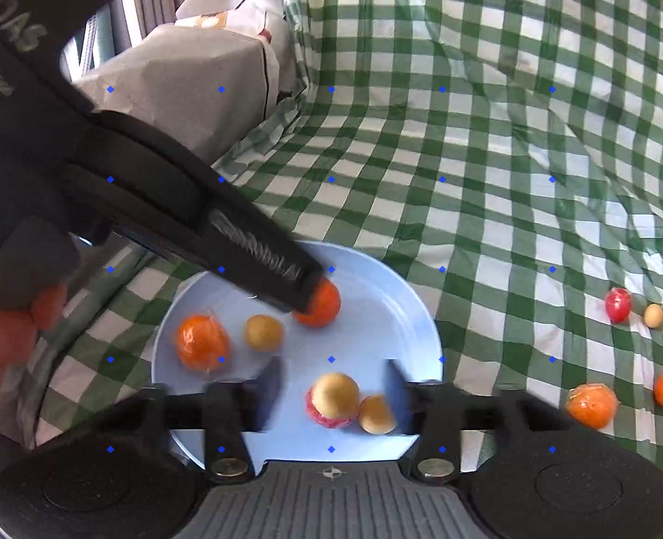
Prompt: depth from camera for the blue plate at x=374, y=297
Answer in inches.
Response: The range from the camera to the blue plate at x=374, y=297 is 10.5 inches.

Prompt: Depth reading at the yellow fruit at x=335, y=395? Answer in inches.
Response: In this image, the depth of the yellow fruit at x=335, y=395 is roughly 7.7 inches.

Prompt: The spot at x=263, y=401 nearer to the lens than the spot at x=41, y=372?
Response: Yes.

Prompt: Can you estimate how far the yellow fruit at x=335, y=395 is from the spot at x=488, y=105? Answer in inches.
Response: The distance from the spot at x=488, y=105 to the yellow fruit at x=335, y=395 is 17.1 inches.

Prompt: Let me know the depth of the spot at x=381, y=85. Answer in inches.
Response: Along the camera's viewing axis, the spot at x=381, y=85 is 18.6 inches out.

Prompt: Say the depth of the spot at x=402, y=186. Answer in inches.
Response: The depth of the spot at x=402, y=186 is 15.2 inches.

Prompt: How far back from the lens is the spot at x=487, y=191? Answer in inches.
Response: The range from the camera to the spot at x=487, y=191 is 15.0 inches.

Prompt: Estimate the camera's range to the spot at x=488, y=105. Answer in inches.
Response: From the look of it, the spot at x=488, y=105 is 16.4 inches from the camera.

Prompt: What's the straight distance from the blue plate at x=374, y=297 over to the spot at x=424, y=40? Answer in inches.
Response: Between the blue plate at x=374, y=297 and the spot at x=424, y=40, the distance is 16.0 inches.

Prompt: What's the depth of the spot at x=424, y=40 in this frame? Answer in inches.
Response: The range from the camera to the spot at x=424, y=40 is 16.7 inches.

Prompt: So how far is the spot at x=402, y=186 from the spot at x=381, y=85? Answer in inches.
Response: The spot at x=402, y=186 and the spot at x=381, y=85 are 8.0 inches apart.

